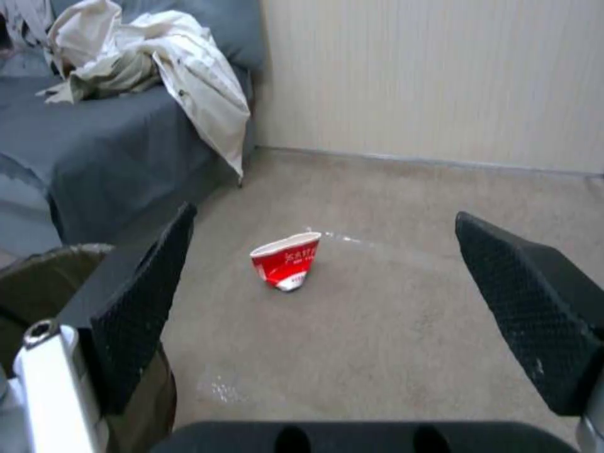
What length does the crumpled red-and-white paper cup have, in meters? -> Maybe 0.133 m.
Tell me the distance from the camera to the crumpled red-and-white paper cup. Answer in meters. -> That's 0.685 m.
